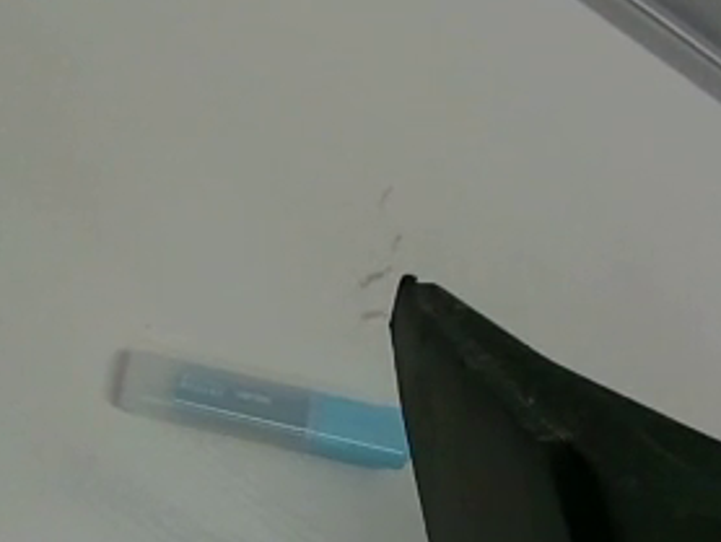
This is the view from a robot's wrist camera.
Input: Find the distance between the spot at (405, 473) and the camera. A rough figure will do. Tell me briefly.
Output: The distance between the lens and the spot at (405, 473) is 17 inches.
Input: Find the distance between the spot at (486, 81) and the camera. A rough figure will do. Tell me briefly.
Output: The distance between the lens and the spot at (486, 81) is 20 inches.
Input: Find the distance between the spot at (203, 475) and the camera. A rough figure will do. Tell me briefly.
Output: The distance between the lens and the spot at (203, 475) is 15 inches.
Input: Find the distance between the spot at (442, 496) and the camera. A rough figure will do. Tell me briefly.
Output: The distance between the lens and the spot at (442, 496) is 5 inches.
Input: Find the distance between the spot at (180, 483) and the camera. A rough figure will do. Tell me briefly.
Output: The distance between the lens and the spot at (180, 483) is 15 inches.
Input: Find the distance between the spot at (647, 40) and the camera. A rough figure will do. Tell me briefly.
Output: The distance between the lens and the spot at (647, 40) is 23 inches.
